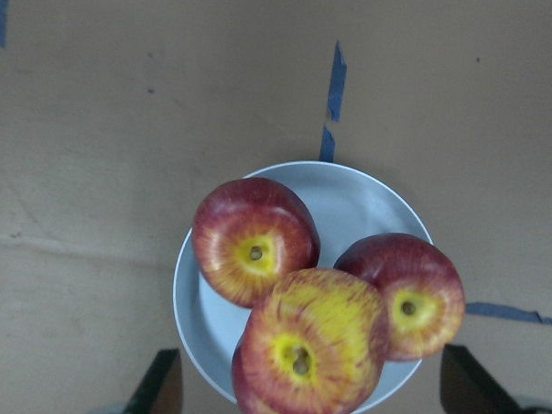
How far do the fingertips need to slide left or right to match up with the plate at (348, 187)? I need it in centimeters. 3.5 to the right
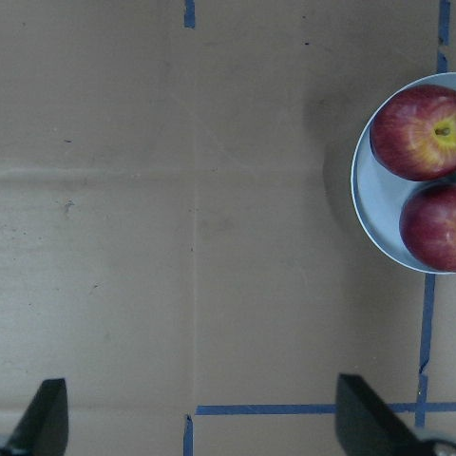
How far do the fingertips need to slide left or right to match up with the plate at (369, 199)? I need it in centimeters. 17.6 to the right
